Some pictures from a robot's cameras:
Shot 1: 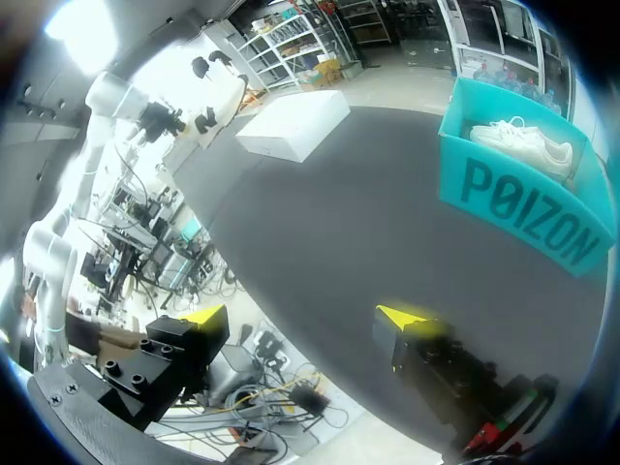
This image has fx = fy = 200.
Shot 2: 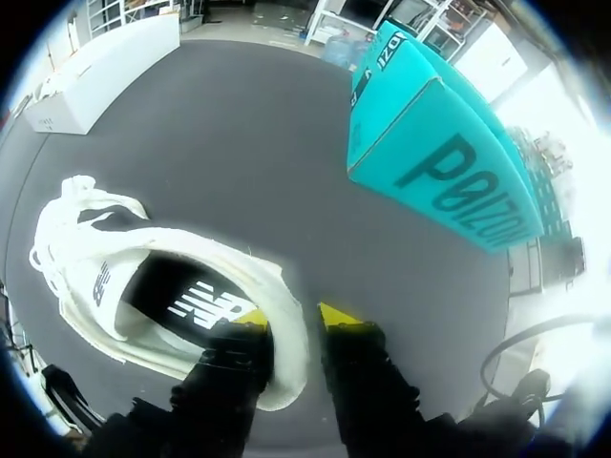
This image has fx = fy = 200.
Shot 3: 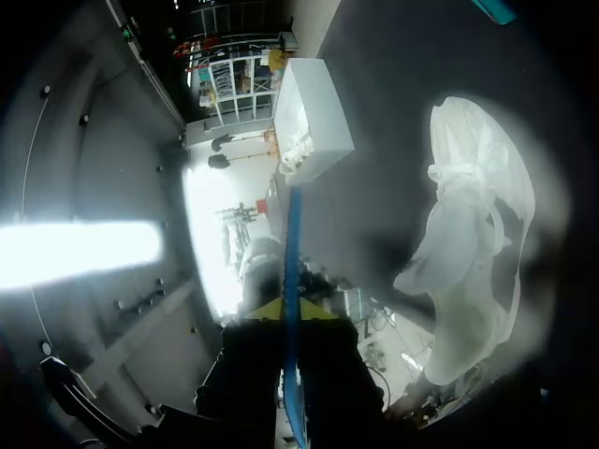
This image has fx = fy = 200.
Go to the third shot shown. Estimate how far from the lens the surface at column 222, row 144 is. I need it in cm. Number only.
449.9
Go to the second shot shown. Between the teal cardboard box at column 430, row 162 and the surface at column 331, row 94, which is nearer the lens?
teal cardboard box at column 430, row 162
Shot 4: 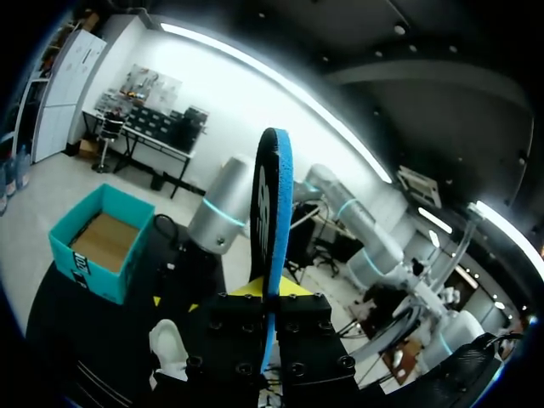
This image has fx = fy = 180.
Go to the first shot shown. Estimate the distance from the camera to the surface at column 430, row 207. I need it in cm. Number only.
34.3
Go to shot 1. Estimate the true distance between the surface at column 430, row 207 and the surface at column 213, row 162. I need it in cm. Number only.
107.5
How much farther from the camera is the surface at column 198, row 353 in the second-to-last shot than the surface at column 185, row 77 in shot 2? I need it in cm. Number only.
348.4
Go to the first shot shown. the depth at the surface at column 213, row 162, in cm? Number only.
102.2
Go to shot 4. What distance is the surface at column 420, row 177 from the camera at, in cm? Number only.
250.7
